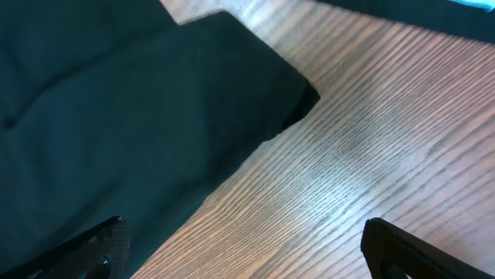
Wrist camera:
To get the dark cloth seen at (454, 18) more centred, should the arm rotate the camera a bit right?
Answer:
Yes.
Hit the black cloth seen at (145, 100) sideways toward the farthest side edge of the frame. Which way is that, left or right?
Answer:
Right.
